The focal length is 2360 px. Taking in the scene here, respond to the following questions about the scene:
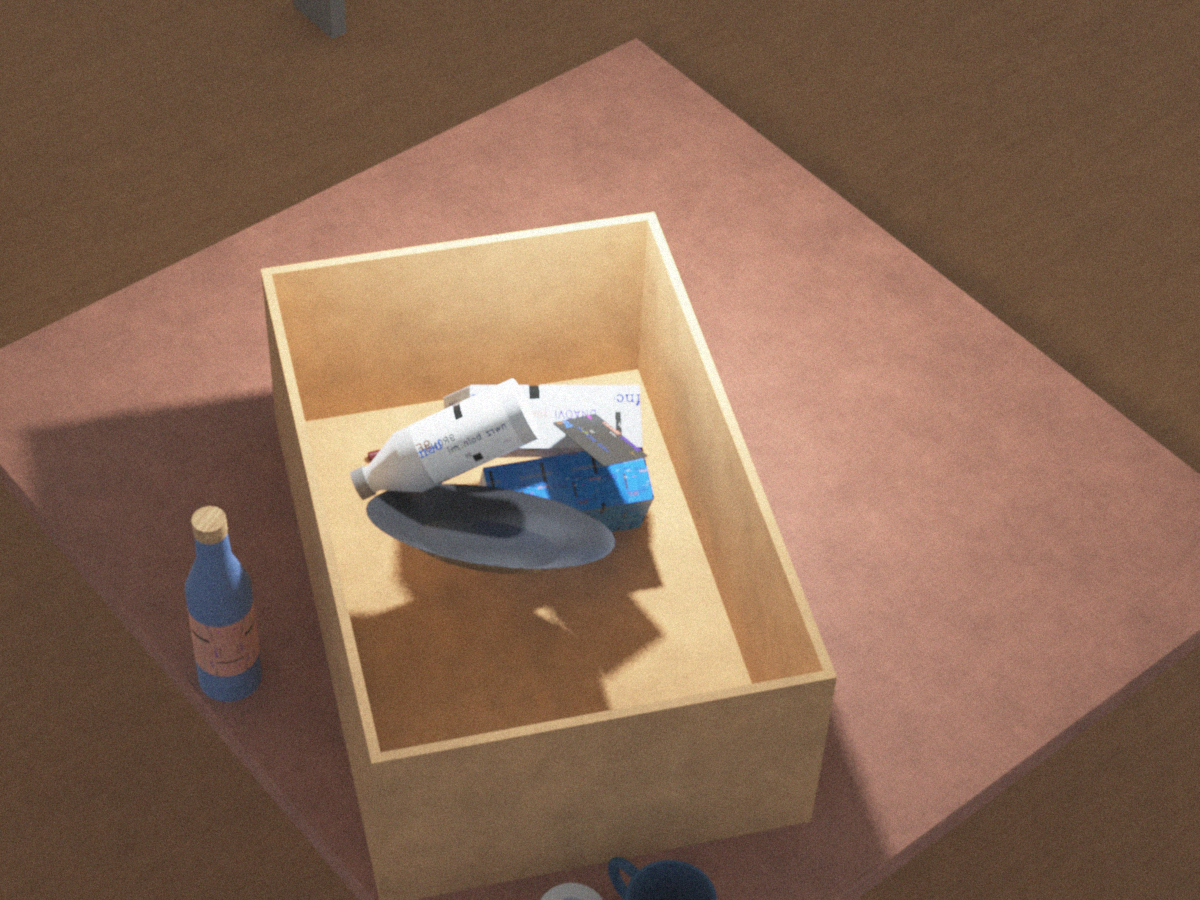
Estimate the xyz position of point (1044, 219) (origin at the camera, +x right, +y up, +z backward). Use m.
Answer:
(0.731, 0.379, -3.875)

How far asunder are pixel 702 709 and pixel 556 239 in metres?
0.591

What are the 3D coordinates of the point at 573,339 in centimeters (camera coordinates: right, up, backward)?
(-2.8, 11.6, -248.1)

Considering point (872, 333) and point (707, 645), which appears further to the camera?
point (872, 333)

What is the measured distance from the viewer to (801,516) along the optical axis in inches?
94.91

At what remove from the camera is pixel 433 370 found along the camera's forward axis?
246.3 centimetres

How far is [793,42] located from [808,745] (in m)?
2.324

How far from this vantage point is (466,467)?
2.204m

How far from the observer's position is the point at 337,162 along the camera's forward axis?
3.910 m

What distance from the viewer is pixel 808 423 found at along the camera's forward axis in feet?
8.199

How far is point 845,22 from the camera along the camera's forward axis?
13.818 feet

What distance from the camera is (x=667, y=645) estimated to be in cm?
228.9

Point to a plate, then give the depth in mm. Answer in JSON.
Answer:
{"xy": [491, 528], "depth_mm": 2221}

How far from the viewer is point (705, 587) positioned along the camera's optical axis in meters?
2.340

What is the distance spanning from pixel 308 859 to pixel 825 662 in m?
1.193

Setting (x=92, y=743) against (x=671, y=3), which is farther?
(x=671, y=3)

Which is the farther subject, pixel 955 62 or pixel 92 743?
pixel 955 62

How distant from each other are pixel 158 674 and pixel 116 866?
0.996 feet
